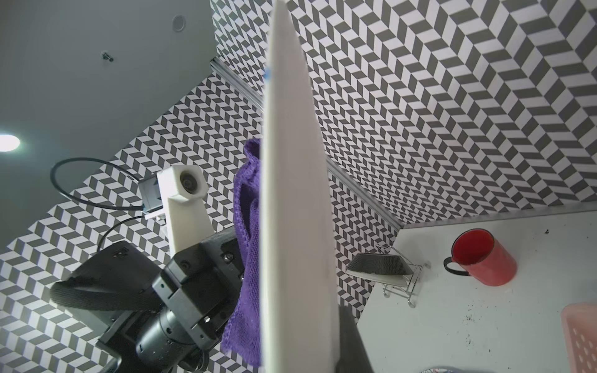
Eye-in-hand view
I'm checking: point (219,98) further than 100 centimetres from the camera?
nope
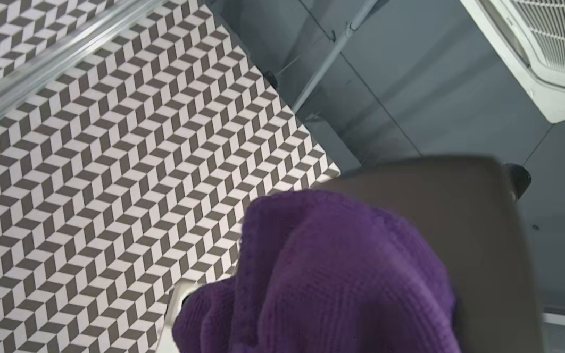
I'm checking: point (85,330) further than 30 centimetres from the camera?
yep
